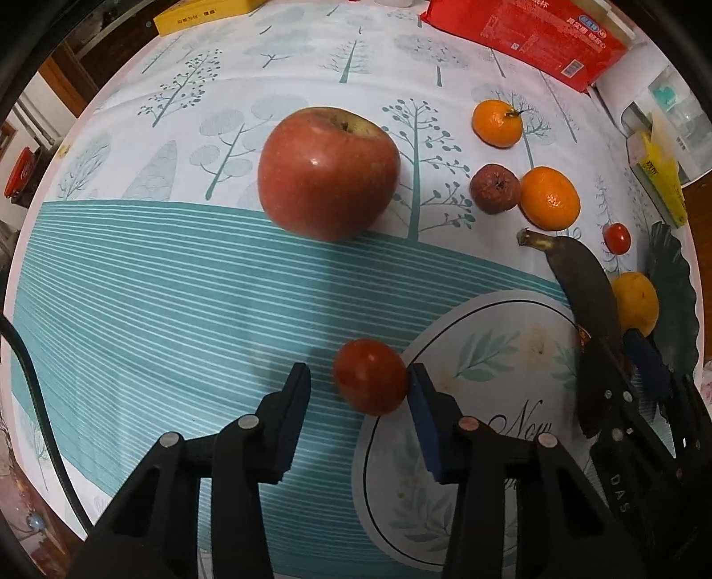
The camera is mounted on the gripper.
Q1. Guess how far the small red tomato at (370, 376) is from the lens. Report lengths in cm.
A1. 10.8 centimeters

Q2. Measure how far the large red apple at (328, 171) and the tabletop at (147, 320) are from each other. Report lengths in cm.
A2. 13.4 centimeters

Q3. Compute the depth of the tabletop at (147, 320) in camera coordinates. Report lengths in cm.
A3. 13.0 centimeters

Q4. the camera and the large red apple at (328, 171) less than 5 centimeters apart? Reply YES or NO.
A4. NO

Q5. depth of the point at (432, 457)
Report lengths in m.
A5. 0.073 meters

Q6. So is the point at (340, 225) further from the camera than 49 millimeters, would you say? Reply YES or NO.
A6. YES

